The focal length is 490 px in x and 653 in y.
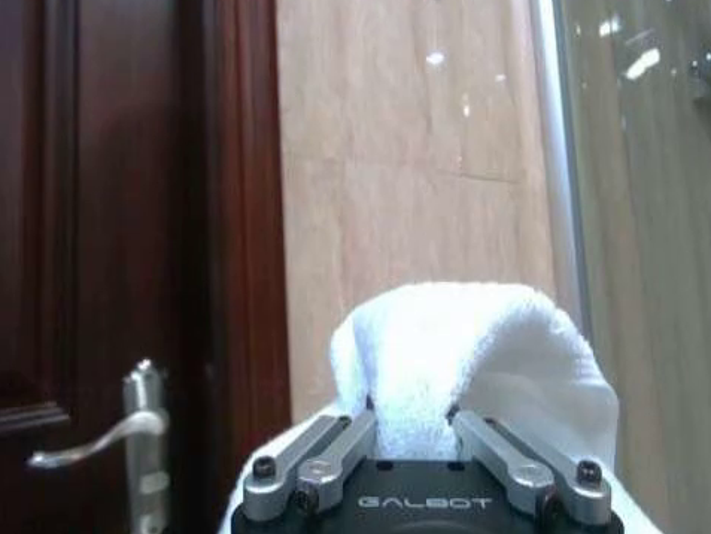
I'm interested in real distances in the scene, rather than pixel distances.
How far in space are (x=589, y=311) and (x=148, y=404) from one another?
0.65 m

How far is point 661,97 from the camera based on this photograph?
41.79 inches

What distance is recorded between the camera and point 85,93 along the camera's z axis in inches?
21.31

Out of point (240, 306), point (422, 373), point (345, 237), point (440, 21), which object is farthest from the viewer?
point (440, 21)

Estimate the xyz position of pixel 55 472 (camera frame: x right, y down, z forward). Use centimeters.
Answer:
(-30.1, 15.4, 50.6)

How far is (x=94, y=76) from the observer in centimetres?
54.7

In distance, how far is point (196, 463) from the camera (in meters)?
0.55

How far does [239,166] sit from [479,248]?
389 millimetres

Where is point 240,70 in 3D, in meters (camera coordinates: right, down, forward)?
(-0.129, -0.165, 0.545)

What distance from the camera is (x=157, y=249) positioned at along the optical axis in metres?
0.56

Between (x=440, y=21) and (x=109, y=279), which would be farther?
(x=440, y=21)

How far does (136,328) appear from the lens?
54.6 centimetres

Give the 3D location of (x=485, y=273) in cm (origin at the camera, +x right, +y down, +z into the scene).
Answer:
(20.0, 0.8, 74.2)

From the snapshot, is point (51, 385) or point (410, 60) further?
point (410, 60)

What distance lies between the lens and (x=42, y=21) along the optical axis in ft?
1.73

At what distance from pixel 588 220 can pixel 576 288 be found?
9.7 centimetres

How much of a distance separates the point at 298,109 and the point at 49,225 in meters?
0.29

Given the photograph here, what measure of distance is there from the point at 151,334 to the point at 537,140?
64.2 cm

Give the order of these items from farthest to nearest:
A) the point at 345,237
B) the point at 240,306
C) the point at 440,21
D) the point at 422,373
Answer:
the point at 440,21
the point at 345,237
the point at 240,306
the point at 422,373

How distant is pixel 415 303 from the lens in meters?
0.22

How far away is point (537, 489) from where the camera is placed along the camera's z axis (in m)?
0.13

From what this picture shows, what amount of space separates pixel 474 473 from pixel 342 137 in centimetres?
52.8

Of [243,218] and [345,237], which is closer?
[243,218]
